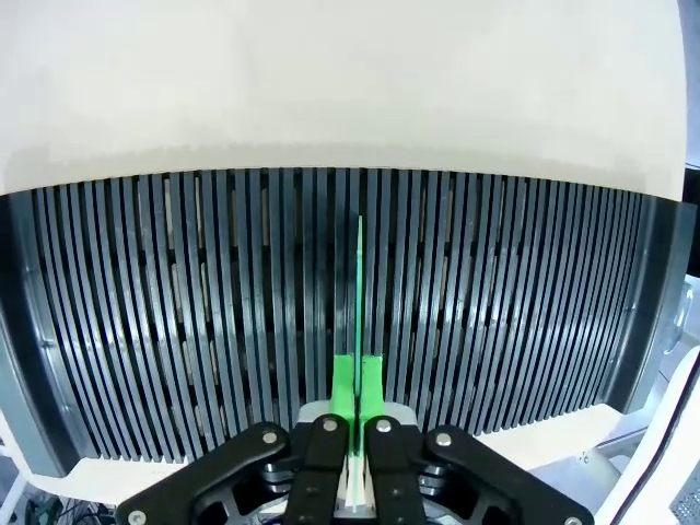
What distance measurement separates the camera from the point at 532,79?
208mm

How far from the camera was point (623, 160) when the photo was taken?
0.778 feet

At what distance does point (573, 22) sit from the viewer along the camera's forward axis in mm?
199

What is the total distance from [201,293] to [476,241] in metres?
0.150

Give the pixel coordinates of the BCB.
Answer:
(359, 273)

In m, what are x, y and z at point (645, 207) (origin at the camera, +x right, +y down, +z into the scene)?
(0.216, -0.048, 0.227)

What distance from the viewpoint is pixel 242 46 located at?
17.5 centimetres

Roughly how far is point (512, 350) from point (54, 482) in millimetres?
384

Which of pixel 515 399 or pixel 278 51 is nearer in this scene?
pixel 278 51

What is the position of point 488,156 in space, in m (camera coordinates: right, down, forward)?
(0.083, -0.069, 0.219)

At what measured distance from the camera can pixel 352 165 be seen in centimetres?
20.7

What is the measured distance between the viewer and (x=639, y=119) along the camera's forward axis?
0.229 metres

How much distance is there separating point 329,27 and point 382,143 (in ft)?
0.233

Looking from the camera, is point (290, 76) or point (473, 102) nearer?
point (290, 76)

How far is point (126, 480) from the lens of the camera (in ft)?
0.783

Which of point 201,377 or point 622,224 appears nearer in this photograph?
point 201,377

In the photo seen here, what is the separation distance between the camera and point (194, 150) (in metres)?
0.188

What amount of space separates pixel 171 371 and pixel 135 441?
69mm
